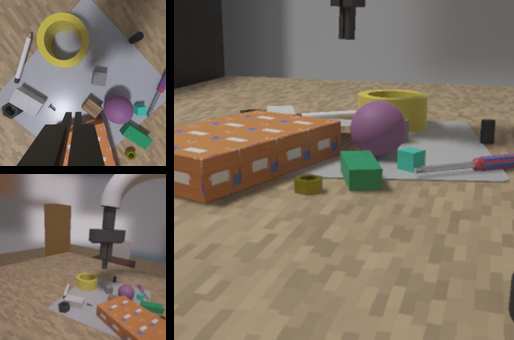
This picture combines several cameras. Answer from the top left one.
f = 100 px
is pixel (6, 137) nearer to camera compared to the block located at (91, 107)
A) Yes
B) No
B)
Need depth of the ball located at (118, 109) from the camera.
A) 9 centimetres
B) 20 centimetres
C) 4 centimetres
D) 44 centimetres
B)
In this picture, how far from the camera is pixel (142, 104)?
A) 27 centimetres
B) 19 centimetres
A)
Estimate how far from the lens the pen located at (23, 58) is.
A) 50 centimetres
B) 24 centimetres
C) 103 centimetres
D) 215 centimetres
B)
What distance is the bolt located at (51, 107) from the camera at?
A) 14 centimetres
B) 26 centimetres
B)
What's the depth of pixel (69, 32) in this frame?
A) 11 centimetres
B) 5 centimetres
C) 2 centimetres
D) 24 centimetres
D)
